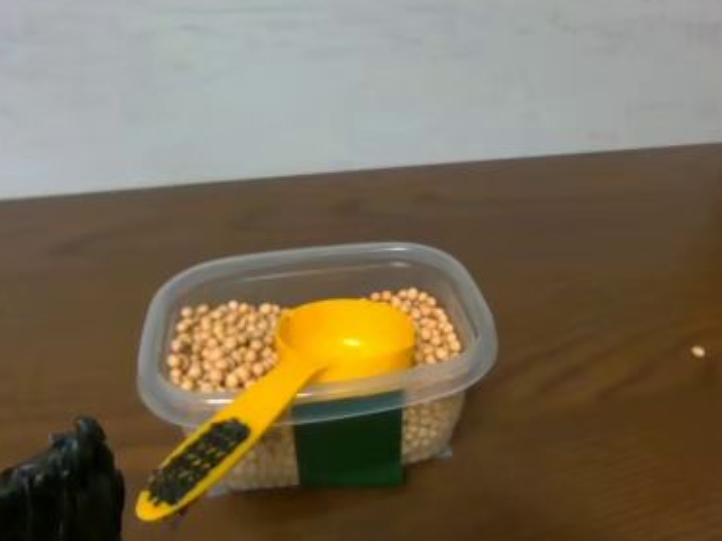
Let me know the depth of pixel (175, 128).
58.5 centimeters

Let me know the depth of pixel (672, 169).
62.4 centimeters

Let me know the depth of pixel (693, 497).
28.8 centimeters

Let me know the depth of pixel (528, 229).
52.1 centimeters

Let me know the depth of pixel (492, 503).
29.2 centimeters

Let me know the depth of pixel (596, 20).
59.8 centimeters

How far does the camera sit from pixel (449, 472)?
30.9 centimeters

